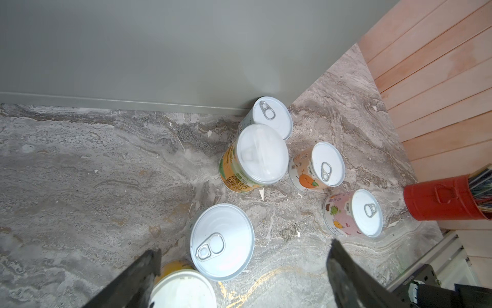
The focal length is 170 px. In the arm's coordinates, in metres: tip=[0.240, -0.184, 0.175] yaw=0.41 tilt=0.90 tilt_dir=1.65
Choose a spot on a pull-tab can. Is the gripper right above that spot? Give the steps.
Pull-tab can: at (222, 241)
Spot straight below the gripper: (202, 245)
Offset right in the image ≈ 0.022 m
Offset up in the image ≈ 0.003 m
Image right, in the arm's axes = (cos(yaw), sin(yaw)) = (cos(0.41), sin(0.41)) = (0.917, 0.399)
Image up, in the arm's axes = (-sin(yaw), cos(yaw)) = (-0.399, 0.917)
Move = offset right · image right + offset up · image up = 0.022 · (0.917, 0.399) + 0.003 · (-0.399, 0.917) = (0.019, 0.012) m
New position = tip + move = (0.240, -0.184) + (0.019, 0.012) = (0.259, -0.172) m
Distance to move = √(0.019² + 0.012²) = 0.022 m
Lined up (within 0.02 m)? 0.022 ≥ 0.02, so no
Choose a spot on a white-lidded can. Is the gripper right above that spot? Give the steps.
White-lidded can: at (183, 290)
Spot straight below the gripper: (202, 245)
Offset right in the image ≈ -0.017 m
Offset up in the image ≈ -0.033 m
Image right, in the arm's axes = (cos(yaw), sin(yaw)) = (cos(0.41), sin(0.41)) = (0.917, 0.399)
Image up, in the arm's axes = (-sin(yaw), cos(yaw)) = (-0.399, 0.917)
Move = offset right · image right + offset up · image up = -0.017 · (0.917, 0.399) + (-0.033) · (-0.399, 0.917) = (-0.002, -0.037) m
New position = tip + move = (0.240, -0.184) + (-0.002, -0.037) = (0.238, -0.221) m
Distance to move = √((-0.002)² + (-0.037)²) = 0.037 m
Lined up (within 0.02 m)? 0.037 ≥ 0.02, so no
